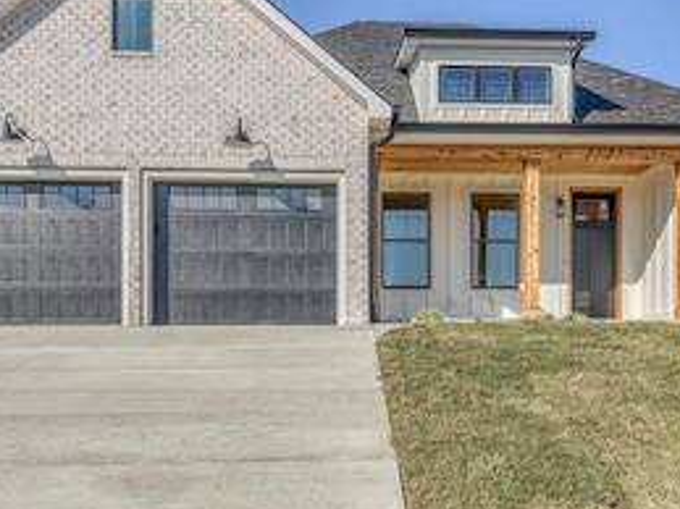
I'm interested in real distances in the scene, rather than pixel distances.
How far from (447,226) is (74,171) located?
6735 mm

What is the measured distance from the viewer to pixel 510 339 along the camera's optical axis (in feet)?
31.4

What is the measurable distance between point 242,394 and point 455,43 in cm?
1079

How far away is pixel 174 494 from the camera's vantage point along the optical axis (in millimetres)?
5162

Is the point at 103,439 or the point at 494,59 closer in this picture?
the point at 103,439

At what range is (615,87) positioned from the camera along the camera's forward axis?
1839cm

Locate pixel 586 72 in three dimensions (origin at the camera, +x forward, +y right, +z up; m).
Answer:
(19.12, 5.19, 3.77)

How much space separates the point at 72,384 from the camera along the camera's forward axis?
824 centimetres

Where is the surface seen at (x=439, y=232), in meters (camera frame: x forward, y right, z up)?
(17.01, 1.90, 0.39)

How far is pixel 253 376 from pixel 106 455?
2831mm

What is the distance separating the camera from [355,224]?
14.8 meters

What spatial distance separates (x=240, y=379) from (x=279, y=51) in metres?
8.06

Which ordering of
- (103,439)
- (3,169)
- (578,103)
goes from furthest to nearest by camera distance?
(578,103), (3,169), (103,439)

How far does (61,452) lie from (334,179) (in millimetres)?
9460

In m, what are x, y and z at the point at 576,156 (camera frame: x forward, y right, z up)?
(15.60, 4.10, 1.67)

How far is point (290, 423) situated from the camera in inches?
265

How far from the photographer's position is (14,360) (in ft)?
31.9

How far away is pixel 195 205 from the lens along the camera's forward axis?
49.2ft

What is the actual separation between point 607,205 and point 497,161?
11.5 ft

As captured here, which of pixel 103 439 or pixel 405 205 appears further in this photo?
pixel 405 205

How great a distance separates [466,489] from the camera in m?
4.94

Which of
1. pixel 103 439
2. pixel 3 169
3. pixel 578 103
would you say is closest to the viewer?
pixel 103 439

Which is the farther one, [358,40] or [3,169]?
[358,40]
